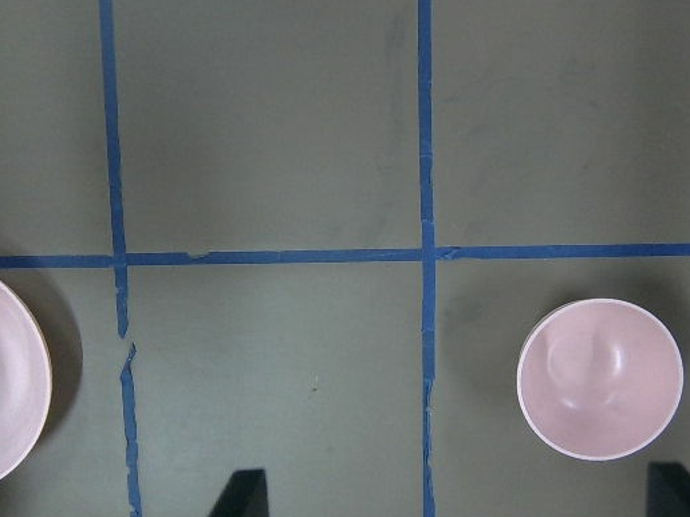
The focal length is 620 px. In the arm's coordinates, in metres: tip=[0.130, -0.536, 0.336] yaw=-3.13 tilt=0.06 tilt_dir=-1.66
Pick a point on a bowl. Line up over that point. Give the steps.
Bowl: pixel (599, 364)
Spot straight below the gripper: (424, 310)
Gap right in the image ≈ 0.138 m
Gap up in the image ≈ -0.048 m
Image right, in the arm's axes = (cos(yaw), sin(yaw)) = (cos(-3.13), sin(-3.13)) = (-1.000, -0.012)
Image up, in the arm's axes = (-sin(yaw), cos(yaw)) = (0.012, -1.000)
Move = gap right * image right + gap up * image up = 0.138 * (-1.000, -0.012) + (-0.048) * (0.012, -1.000) = (-0.139, 0.046) m
New position = tip + move = (0.130, -0.536) + (-0.139, 0.046) = (-0.009, -0.490) m
Length of the move = sqrt((-0.139)^2 + 0.046^2) = 0.146 m
Lined up before the move (within 0.02 m)? 0.146 >= 0.02, so no
